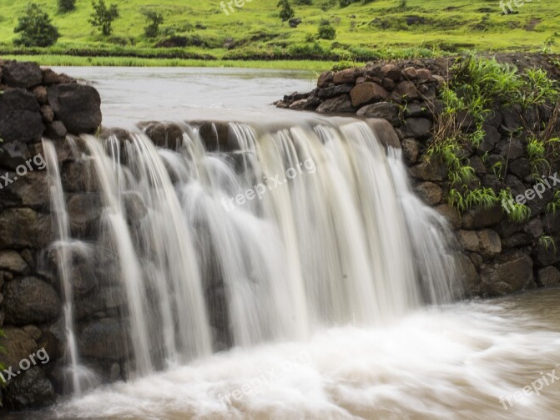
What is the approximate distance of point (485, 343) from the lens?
6.93 m

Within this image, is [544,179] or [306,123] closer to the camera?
[306,123]

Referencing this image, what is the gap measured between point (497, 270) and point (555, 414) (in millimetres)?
3545

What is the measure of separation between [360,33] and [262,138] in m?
22.9

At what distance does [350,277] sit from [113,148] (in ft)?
9.73

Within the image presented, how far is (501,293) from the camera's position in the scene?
8.70 m

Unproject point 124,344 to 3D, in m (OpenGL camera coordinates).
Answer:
(-1.35, -1.17, -5.81)

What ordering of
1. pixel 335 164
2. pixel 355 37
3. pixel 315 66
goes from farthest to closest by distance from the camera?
pixel 355 37, pixel 315 66, pixel 335 164

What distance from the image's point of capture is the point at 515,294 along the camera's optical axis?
8.74 m

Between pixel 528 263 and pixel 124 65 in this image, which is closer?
pixel 528 263

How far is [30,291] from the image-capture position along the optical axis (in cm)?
539

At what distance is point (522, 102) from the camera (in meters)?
9.51

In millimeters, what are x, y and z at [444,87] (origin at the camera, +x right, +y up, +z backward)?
(2258, 1685, -9120)

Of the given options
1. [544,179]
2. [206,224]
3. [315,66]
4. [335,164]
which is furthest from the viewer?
[315,66]

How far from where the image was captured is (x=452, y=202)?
857cm

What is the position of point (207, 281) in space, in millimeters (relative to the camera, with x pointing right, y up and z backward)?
(-702, -694, -6444)

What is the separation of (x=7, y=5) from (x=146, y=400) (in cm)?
2239

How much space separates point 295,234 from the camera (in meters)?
7.28

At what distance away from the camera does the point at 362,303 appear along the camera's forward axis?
7.45 metres

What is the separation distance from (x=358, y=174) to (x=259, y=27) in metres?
20.0

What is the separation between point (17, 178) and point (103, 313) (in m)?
1.34

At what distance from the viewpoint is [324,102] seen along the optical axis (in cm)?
955

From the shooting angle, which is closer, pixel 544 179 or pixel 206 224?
pixel 206 224
